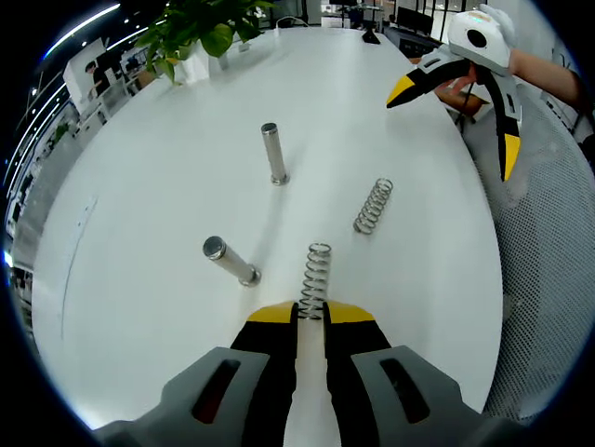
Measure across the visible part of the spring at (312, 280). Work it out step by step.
Physical size ≈ 1.6 cm
Edge pixels: (304, 279), (327, 283)
Size in pixels = sqrt((327 - 304)^2 + (283 - 279)^2) = 23 px
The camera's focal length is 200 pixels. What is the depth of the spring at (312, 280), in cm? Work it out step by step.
Depth = focal length * physical size / size in pixels = 200 * 1.6 / 23 = 13.9 cm
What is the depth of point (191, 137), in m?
0.232
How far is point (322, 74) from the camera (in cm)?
32.0
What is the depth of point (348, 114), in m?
0.233
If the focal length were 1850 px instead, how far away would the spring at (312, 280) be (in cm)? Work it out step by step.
Depth = focal length * physical size / size in pixels = 1850 * 1.6 / 23 = 128.7 cm
